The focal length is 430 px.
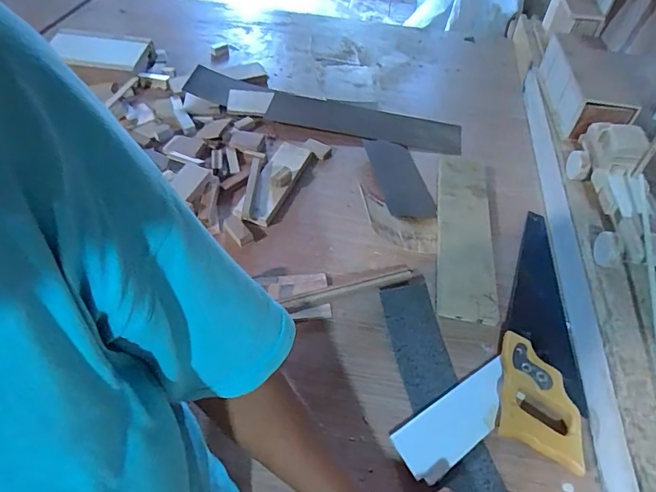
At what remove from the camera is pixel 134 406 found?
223 millimetres

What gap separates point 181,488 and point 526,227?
0.671 metres

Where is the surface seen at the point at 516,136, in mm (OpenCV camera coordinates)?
(407, -235, 904)

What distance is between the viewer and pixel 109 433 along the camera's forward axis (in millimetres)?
203

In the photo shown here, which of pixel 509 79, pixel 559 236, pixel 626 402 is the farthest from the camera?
pixel 509 79

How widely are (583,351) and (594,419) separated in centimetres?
9.0

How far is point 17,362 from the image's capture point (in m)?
0.160

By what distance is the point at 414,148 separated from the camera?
0.866 m

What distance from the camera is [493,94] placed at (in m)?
1.017

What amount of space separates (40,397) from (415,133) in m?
0.835

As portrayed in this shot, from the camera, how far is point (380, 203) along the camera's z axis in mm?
706

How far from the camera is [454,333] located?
585mm

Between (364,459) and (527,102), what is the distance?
33.66 inches

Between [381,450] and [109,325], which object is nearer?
[109,325]

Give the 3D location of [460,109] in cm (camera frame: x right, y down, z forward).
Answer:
(29.9, -30.8, 95.6)

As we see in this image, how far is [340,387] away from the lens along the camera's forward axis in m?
0.527

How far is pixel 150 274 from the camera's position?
0.695 ft

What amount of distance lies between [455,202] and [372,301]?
25.4 centimetres

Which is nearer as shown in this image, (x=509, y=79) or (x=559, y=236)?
(x=559, y=236)

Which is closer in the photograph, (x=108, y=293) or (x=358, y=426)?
(x=108, y=293)

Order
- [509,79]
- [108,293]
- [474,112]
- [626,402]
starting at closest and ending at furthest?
[108,293]
[626,402]
[474,112]
[509,79]

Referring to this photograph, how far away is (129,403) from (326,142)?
0.709 metres

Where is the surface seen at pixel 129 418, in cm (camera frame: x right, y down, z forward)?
(-10.0, 8.7, 21.8)
